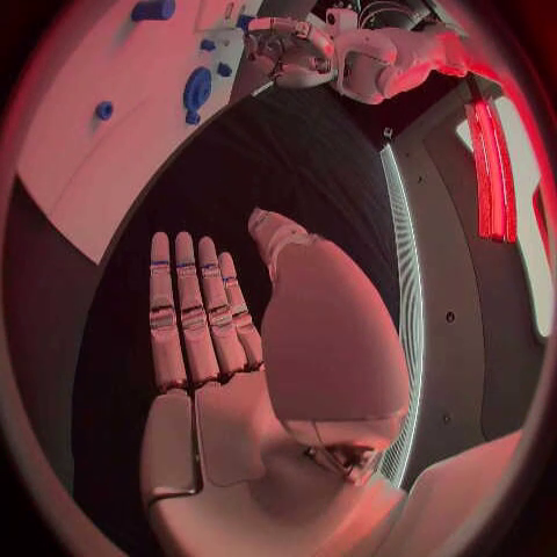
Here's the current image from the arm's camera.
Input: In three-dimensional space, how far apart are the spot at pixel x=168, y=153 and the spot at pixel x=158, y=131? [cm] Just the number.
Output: 5.8
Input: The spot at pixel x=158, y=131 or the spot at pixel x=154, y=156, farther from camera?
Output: spot at pixel x=154, y=156
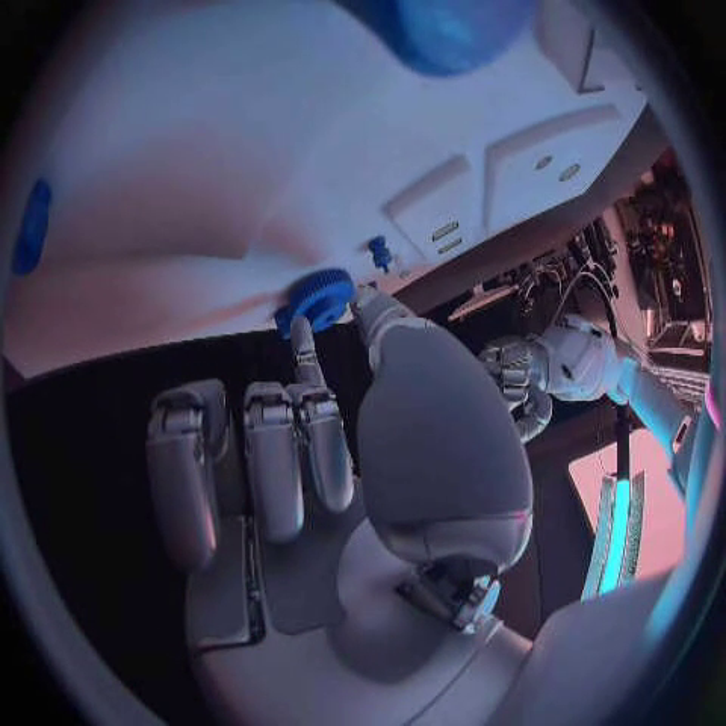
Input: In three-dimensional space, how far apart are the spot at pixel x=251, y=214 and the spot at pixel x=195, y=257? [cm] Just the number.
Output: 3.5
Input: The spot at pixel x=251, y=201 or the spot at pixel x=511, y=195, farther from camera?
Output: spot at pixel x=511, y=195
